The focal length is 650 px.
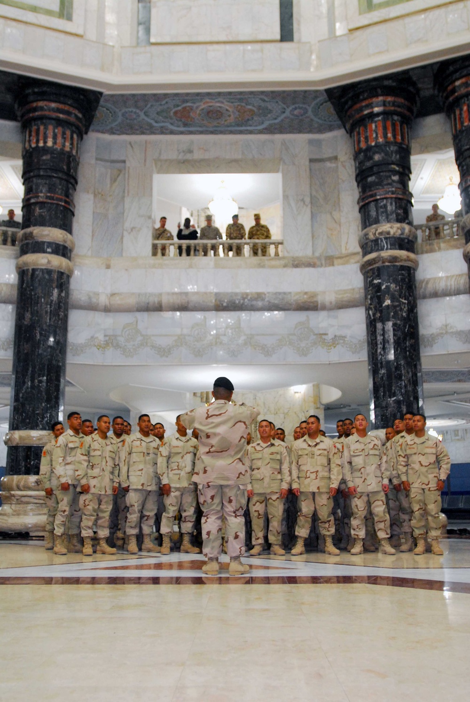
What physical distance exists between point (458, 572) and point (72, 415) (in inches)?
177

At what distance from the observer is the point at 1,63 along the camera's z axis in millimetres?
10500

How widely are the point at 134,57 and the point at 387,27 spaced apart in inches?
168

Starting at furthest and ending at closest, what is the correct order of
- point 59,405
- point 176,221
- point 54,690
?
point 176,221 > point 59,405 > point 54,690

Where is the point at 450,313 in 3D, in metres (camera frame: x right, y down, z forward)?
(3.58, -0.63, 10.84)

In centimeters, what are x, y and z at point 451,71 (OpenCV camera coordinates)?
(352, -455, 1064)

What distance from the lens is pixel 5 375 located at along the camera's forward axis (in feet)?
44.8

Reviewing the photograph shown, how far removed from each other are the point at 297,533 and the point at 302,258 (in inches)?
241

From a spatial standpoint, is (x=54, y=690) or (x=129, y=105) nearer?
(x=54, y=690)

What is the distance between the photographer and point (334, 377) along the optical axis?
1295cm

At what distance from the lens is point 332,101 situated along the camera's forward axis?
11.6m

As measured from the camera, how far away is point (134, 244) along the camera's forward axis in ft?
39.9

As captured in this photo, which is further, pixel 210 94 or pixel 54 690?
pixel 210 94

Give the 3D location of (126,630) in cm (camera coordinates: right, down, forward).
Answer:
(-50, 129, 301)

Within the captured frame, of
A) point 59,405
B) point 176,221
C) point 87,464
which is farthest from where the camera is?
point 176,221

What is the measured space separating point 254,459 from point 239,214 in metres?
12.6

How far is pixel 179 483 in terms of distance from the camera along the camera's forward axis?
726 centimetres

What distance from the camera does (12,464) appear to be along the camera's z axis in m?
10.0

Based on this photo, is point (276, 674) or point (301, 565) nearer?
point (276, 674)

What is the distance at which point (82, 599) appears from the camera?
12.7ft

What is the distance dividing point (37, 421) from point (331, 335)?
202 inches

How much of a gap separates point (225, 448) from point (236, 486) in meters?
0.33

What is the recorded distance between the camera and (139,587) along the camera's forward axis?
4.35m
